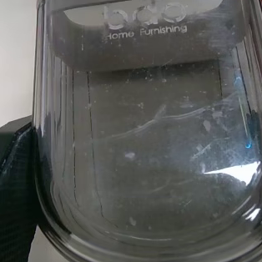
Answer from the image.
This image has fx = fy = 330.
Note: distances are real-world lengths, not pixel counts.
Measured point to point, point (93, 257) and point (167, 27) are 6 cm apart.
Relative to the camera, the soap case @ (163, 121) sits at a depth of 8 cm.
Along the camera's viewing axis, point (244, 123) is 8 cm out.
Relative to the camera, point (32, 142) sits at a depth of 9 cm.
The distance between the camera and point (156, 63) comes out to 9 cm.
